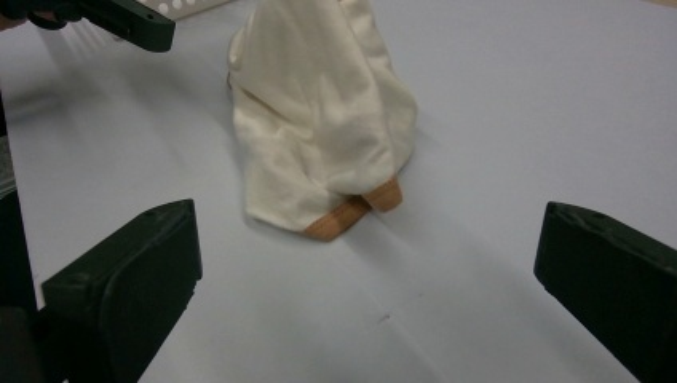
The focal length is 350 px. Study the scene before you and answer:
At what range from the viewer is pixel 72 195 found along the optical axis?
20.2cm

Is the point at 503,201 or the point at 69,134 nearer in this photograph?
the point at 503,201

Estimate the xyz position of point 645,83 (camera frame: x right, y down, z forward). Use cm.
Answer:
(21.1, -7.4, 23.7)

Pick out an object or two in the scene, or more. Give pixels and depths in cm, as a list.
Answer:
- cloth [320,120]: 17.4 cm

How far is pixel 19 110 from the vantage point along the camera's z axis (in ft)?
0.86

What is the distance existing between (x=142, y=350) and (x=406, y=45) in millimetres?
289

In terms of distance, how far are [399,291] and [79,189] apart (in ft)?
0.64

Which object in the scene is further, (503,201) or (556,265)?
(503,201)

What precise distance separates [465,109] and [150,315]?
0.22 metres

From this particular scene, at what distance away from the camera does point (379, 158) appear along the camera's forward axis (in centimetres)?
15.3

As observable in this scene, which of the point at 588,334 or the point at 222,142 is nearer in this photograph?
the point at 588,334

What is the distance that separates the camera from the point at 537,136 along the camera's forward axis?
0.691 ft

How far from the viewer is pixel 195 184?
202 mm

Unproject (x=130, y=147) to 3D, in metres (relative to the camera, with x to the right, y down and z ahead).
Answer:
(-0.136, -0.029, 0.227)

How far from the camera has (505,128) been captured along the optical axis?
0.710ft

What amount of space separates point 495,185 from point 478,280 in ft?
0.19

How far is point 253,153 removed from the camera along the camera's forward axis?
18.9cm

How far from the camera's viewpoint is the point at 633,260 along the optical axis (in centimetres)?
6.7
